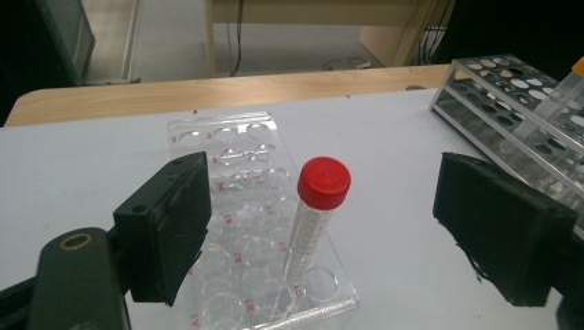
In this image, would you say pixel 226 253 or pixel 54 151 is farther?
pixel 54 151

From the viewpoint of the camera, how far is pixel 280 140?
0.221 meters

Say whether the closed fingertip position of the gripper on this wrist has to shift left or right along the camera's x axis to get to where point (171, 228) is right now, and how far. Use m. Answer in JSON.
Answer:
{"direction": "left", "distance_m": 0.039}

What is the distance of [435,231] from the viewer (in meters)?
0.266

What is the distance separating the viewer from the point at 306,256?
0.155m

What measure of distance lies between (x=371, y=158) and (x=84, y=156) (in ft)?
0.931

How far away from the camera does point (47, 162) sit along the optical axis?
0.879 feet

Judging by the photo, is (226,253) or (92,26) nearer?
(226,253)

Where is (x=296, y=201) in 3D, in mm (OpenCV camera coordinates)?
(3, 22, 185)

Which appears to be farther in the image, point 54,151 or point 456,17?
point 456,17

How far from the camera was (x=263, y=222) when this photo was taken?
0.171 m

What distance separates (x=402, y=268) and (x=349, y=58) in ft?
6.646

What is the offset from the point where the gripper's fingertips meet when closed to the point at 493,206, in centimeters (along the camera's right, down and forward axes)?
(4.3, 0.9, -3.4)

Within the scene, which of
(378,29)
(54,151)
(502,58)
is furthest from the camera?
(378,29)

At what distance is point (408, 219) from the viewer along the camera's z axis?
27.2 centimetres

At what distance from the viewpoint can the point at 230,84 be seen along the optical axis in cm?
43.1

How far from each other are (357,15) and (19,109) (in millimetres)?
1515

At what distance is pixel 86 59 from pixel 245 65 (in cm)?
81.7

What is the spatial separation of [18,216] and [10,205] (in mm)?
15

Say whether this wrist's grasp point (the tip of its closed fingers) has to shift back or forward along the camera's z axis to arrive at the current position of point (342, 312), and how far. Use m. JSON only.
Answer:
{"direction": "forward", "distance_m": 0.030}

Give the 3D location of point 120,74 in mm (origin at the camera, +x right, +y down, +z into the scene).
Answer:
(-913, -482, 1582)

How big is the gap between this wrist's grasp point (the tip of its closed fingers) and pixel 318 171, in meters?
0.012

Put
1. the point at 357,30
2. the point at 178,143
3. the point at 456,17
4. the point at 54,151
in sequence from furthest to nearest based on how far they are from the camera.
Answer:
the point at 357,30 → the point at 456,17 → the point at 54,151 → the point at 178,143

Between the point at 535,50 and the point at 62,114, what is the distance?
4.618ft

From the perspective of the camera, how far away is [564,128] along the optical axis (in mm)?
278

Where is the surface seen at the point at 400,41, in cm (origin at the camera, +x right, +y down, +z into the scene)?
(63.4, -72.4, 174.6)

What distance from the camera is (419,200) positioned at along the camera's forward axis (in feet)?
0.952
